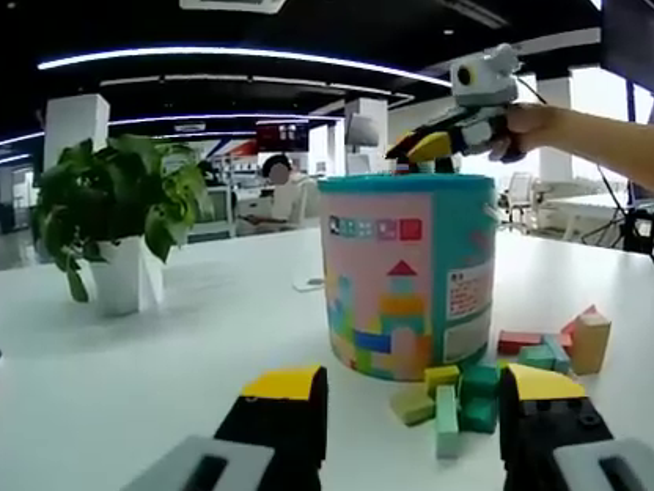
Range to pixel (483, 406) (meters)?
0.231 m
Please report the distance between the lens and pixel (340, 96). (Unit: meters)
6.249 m
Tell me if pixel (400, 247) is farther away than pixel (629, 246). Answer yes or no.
No
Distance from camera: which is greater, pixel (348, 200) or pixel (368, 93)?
Pixel (368, 93)
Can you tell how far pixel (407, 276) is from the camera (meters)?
0.286 m
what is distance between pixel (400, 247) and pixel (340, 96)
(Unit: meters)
6.671 m
